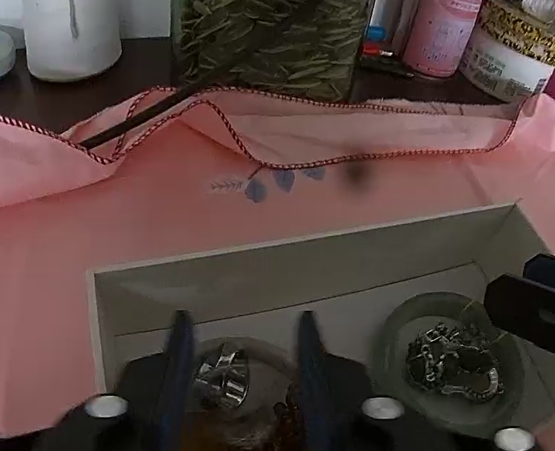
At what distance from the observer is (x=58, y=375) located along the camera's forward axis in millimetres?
147

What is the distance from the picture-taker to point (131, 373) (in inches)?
3.64

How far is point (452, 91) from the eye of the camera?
0.355 metres

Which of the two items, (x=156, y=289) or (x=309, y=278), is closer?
(x=156, y=289)

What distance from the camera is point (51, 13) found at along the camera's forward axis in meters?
0.240

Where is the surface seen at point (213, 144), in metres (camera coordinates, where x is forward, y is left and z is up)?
(0.241, 0.035, 0.045)

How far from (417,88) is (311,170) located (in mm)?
160

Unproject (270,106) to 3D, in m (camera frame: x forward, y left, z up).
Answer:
(0.242, 0.004, 0.067)

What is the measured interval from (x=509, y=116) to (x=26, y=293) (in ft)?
1.118

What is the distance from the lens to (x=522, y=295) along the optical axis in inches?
4.95

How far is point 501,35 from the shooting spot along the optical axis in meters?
0.317

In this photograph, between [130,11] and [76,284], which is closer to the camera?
[76,284]

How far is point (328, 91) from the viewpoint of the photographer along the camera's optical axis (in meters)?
0.258

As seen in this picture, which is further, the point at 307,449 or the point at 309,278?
the point at 309,278

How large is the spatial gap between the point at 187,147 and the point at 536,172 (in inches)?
9.74

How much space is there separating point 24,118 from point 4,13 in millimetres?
126

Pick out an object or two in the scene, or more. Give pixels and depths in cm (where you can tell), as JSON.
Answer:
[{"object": "shallow white box", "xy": [302, 260], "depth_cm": 15.9}, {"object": "black cable", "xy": [259, 41]}, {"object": "white jar", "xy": [71, 3], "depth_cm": 23.9}]

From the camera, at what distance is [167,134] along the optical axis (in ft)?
0.780
